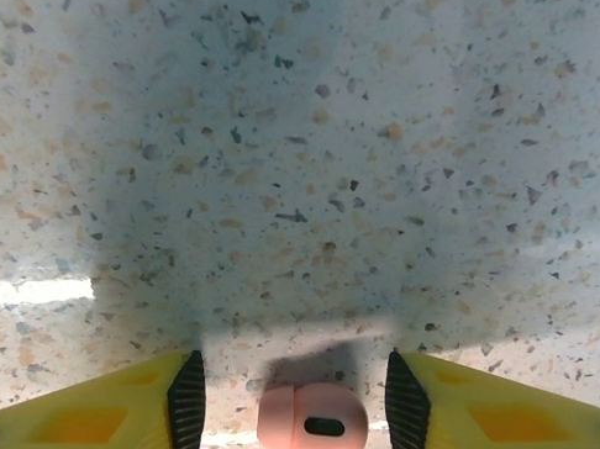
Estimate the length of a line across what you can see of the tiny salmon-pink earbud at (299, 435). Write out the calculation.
Real size ~ 2.1 cm
Edges: (257, 435), (367, 435)
Size in pixels = 367 - 257 = 110 px
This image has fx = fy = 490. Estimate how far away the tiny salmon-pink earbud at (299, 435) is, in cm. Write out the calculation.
Depth = focal length * real size / size in pixels = 490 * 2.1 / 110 = 9.4 cm
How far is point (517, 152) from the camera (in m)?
0.09
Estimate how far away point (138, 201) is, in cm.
8.3
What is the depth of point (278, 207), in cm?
8.5
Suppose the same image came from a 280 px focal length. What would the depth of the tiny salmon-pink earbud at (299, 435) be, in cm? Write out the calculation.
Depth = focal length * real size / size in pixels = 280 * 2.1 / 110 = 5.3 cm
